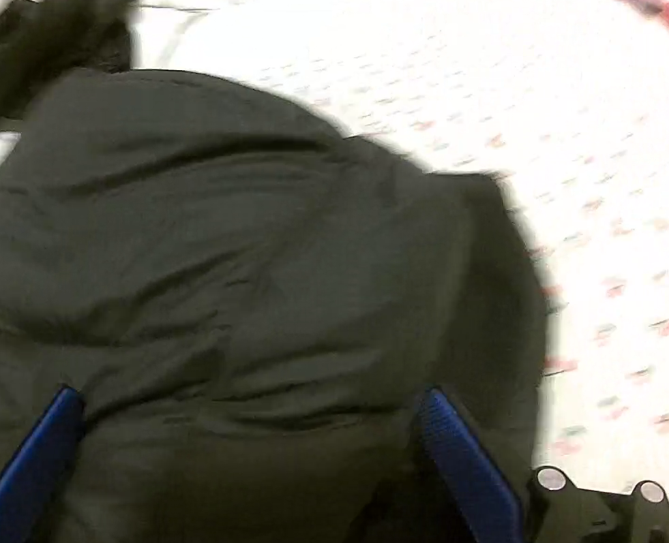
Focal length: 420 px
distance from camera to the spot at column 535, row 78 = 36.8cm
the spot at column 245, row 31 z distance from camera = 64.7cm
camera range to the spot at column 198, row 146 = 20.7cm
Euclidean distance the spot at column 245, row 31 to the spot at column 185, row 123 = 56.2cm
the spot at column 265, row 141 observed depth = 21.7cm
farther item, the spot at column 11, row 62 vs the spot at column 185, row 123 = the spot at column 11, row 62
